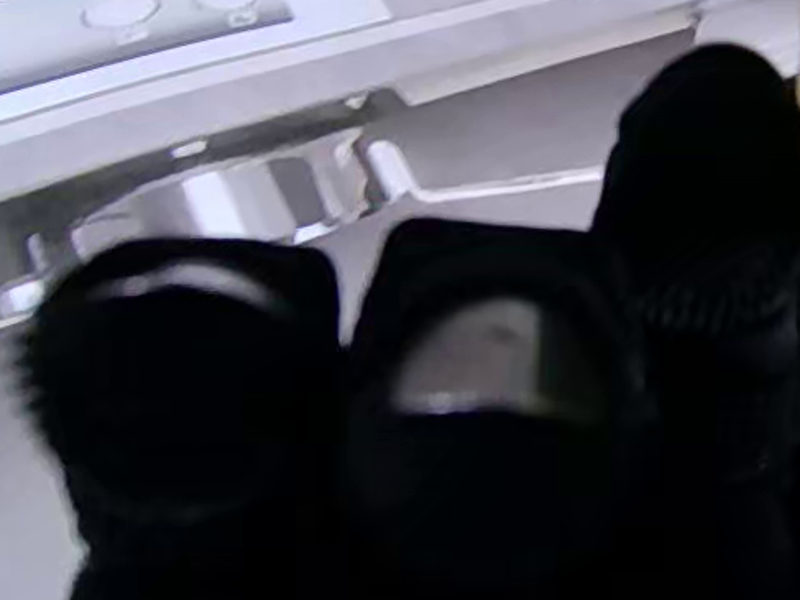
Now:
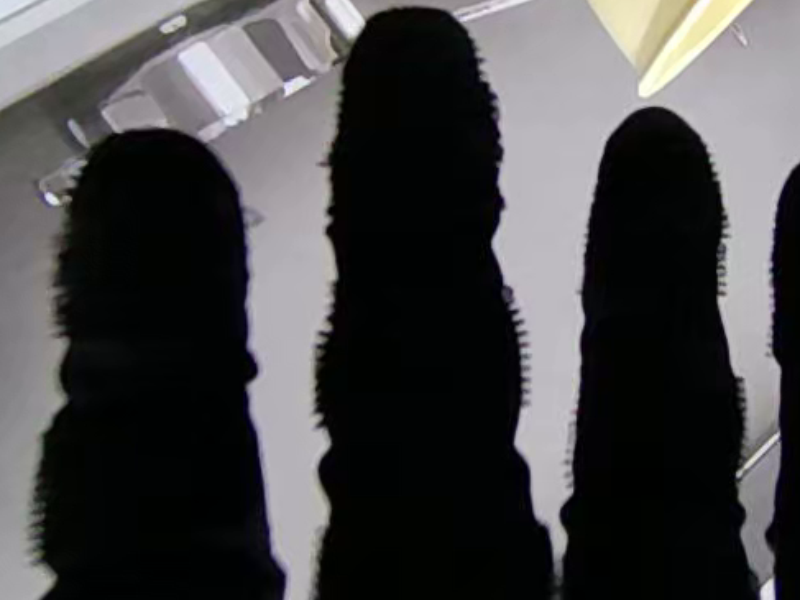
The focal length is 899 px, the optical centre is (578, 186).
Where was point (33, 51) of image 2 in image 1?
[22, 157]
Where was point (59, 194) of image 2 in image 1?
out of view
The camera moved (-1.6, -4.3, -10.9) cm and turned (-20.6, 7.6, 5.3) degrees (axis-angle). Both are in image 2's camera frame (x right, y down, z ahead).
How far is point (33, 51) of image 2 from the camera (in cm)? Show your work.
Same point in image 1: (22, 157)
Lens distortion: small
Corrected for the turn = (22, 157) rotated by (20.6, -7.6, -5.3) degrees = (-228, -137)
Shift in x = -228 − 33 = -261 px
Pixels from centre = -228 − 578 = -806 px
Depth = (focal length × move right − pixels from centre × move ahead) / shift = (899 × (-1.6) − (-806) × (-10.9)) / (-261) = (-1438.4 − 8785.4) / (-261) = -10223.8 / (-261) = 39.2 cm
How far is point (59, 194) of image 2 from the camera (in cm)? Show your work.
Same point in image 1: out of view, so can't triangulate
Depth by eye ≈ 38.6 cm
